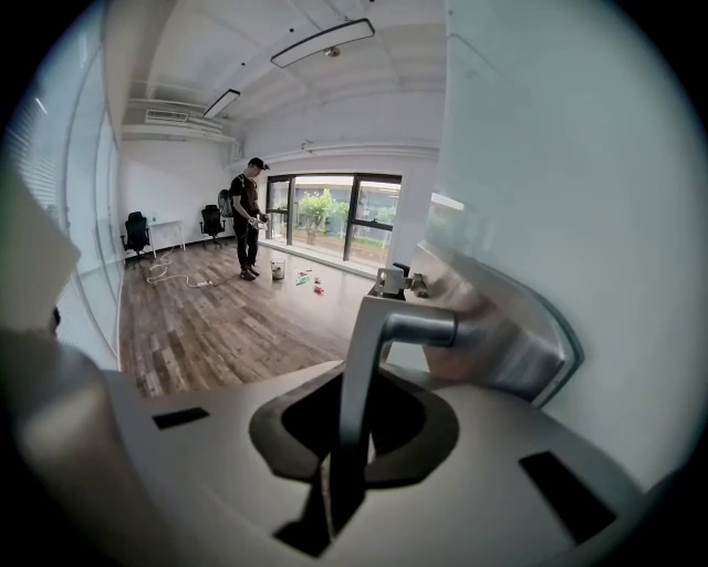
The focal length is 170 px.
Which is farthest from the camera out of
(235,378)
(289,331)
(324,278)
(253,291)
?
(324,278)

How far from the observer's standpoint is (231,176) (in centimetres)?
395.3

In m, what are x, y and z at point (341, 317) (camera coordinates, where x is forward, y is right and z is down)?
(1.907, -0.131, 0.449)

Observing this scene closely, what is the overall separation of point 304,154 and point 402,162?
1.840 meters

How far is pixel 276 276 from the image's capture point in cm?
252.9

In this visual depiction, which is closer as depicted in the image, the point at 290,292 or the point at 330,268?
the point at 290,292

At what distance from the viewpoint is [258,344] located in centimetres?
130.8

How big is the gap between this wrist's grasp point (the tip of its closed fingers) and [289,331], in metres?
1.632

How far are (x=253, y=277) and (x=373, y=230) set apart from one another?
228.9 centimetres

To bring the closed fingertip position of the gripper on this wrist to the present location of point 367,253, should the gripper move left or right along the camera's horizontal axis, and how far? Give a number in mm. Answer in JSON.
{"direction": "right", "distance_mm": 320}

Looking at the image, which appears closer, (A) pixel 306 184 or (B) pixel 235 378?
(B) pixel 235 378

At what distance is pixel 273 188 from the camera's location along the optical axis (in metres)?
4.076

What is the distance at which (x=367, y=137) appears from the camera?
2.239m

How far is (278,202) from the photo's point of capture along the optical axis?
414.7 cm

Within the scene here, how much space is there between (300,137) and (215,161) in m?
2.945

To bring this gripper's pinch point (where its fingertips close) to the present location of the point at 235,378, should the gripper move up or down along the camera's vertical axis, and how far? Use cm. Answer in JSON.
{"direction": "down", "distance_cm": 67.3}

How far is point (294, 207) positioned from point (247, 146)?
8.056 feet

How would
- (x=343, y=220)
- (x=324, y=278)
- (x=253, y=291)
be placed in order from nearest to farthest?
1. (x=253, y=291)
2. (x=324, y=278)
3. (x=343, y=220)

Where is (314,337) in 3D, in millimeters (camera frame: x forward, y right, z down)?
(1535, -364, 563)

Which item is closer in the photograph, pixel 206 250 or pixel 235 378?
pixel 235 378

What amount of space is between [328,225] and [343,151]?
161.0 cm

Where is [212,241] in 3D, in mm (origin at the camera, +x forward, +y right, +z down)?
(4059, -4156, -1094)

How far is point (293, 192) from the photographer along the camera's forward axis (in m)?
3.806

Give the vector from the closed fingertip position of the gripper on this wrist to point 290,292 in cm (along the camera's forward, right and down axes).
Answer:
(213.6, -86.0, 14.5)

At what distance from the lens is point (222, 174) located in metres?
3.698

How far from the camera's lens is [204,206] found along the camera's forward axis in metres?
3.558

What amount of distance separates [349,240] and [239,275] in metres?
2.199
